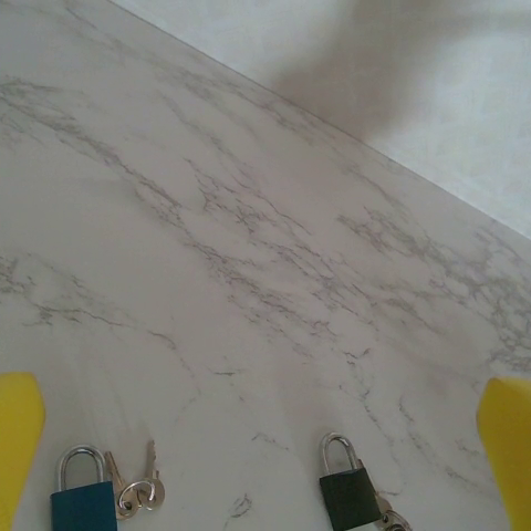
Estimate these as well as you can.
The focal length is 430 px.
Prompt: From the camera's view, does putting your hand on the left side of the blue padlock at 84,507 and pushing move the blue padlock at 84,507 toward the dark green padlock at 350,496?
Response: yes

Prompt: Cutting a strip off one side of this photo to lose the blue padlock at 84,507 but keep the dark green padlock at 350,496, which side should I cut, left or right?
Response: left

